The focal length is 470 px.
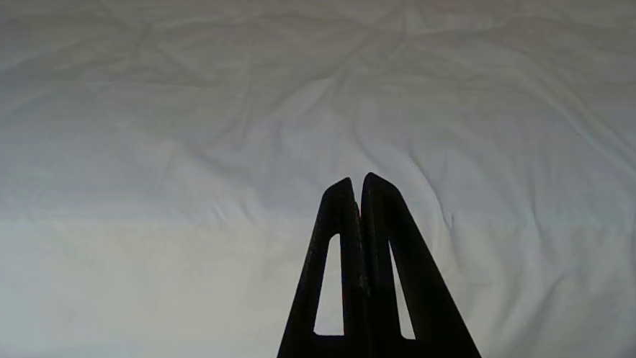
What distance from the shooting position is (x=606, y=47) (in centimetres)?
51.5

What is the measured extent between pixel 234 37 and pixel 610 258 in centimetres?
44.7

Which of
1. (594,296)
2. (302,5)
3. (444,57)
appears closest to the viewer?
(594,296)

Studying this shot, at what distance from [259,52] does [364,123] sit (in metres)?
0.174

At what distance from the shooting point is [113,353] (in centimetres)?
47.8

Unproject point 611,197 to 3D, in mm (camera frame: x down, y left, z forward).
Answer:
(15, -234, 372)

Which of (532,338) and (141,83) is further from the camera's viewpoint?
(141,83)

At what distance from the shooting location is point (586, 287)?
0.386 metres

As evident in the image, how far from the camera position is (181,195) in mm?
394

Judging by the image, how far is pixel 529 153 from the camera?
397mm

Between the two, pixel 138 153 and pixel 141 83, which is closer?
pixel 138 153

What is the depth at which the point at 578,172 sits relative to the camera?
1.264ft

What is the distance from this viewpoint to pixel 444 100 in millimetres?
441

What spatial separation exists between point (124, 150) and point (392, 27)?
1.119 feet

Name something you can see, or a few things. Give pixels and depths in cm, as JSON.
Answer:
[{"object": "wrinkled white duvet", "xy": [216, 129], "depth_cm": 42.7}]

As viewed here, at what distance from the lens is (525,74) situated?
0.476 m

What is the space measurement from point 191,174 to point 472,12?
41.4cm

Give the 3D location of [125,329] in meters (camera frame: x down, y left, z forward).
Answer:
(0.151, 0.192, 0.458)
